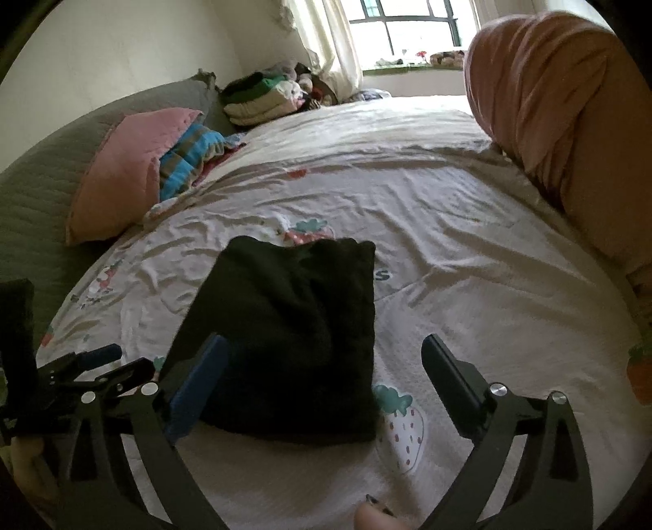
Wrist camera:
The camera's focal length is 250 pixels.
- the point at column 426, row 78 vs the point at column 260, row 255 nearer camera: the point at column 260, row 255
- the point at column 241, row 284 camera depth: 261 millimeters
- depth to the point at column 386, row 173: 456 millimeters
